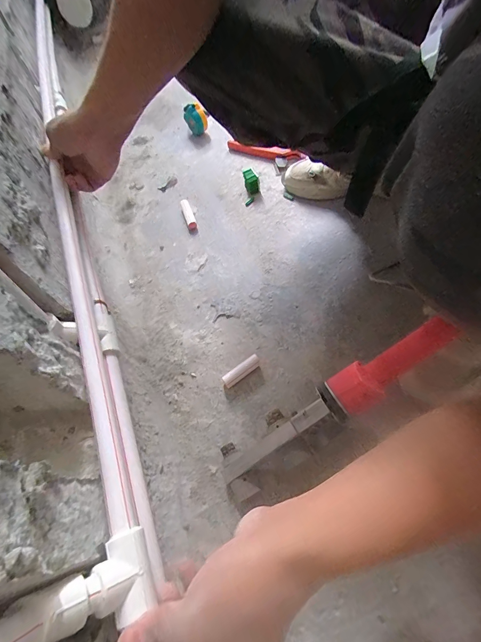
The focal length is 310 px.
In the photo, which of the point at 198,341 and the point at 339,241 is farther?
the point at 339,241

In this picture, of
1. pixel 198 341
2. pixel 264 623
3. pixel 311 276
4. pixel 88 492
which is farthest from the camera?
pixel 311 276

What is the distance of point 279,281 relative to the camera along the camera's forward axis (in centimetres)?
59.2

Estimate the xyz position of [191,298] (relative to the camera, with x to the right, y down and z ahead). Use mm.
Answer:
(-93, -43, 586)

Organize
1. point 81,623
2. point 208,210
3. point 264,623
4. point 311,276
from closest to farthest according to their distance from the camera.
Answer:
point 264,623, point 81,623, point 311,276, point 208,210

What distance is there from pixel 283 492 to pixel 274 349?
0.214 meters

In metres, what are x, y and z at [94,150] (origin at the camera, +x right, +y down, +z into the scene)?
(-0.206, -0.240, 0.432)

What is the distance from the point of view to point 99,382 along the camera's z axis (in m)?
0.329

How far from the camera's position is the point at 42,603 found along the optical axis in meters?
0.180

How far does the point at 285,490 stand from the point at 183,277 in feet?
1.352

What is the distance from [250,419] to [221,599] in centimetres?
28.8

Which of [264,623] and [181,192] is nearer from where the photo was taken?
[264,623]

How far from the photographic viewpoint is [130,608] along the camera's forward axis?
211 millimetres

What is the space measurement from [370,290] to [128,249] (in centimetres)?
49.2

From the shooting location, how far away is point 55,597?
0.189 metres

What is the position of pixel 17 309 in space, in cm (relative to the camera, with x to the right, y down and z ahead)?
(-17.9, -0.9, 24.7)

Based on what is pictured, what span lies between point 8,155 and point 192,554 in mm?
507

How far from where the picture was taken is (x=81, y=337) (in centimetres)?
34.1

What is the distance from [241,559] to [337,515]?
0.068m

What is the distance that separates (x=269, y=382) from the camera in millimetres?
494

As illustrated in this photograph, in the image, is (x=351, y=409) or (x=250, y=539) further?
(x=351, y=409)

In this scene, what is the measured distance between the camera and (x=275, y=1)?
34.4cm

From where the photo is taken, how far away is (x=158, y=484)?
393 mm
